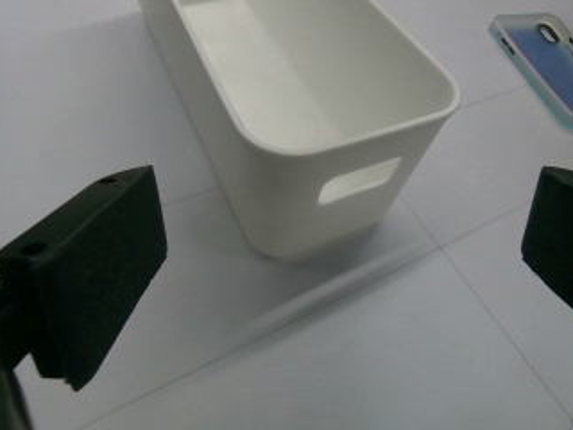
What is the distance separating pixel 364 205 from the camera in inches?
7.59

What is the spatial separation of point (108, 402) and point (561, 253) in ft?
0.584

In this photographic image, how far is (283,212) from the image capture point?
164 millimetres

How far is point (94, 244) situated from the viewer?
69 millimetres

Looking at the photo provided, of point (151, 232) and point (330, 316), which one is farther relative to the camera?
point (330, 316)

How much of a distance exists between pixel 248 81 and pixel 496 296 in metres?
0.221

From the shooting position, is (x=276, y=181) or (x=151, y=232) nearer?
(x=151, y=232)

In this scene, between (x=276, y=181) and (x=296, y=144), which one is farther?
(x=296, y=144)

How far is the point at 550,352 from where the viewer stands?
0.634ft

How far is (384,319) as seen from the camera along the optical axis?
0.650 feet

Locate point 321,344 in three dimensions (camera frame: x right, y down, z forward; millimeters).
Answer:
(17, 63, 189)

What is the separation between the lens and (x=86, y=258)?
67 mm

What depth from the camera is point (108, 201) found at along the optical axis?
0.074 m

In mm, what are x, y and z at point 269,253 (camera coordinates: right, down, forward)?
(-8, 20, 203)

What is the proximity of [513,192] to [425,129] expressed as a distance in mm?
141

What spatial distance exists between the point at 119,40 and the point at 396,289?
0.902ft

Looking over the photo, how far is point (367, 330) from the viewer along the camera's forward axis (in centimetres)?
19.4

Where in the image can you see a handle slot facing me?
[357, 180]
